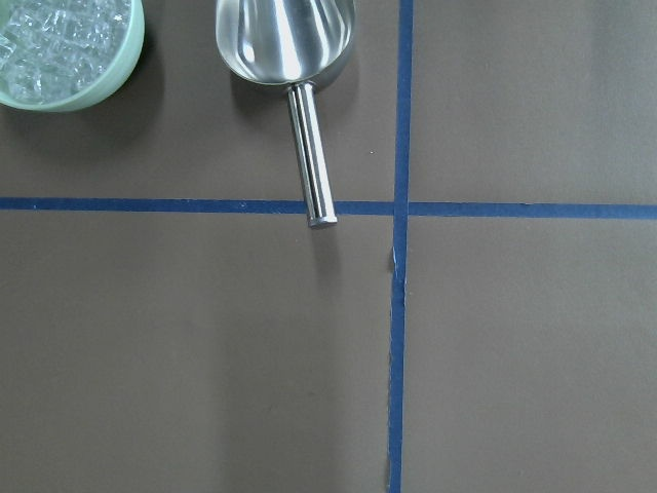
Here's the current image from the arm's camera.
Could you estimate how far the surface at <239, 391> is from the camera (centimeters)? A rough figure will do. That's 36 centimeters.
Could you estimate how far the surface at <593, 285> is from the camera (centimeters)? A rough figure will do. That's 33 centimeters.
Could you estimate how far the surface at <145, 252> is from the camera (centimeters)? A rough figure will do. That's 37 centimeters.
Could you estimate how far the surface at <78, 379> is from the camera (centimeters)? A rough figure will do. That's 37 centimeters.
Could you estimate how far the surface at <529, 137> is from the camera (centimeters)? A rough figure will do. That's 34 centimeters.
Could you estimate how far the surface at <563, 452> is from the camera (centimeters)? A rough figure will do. That's 33 centimeters.
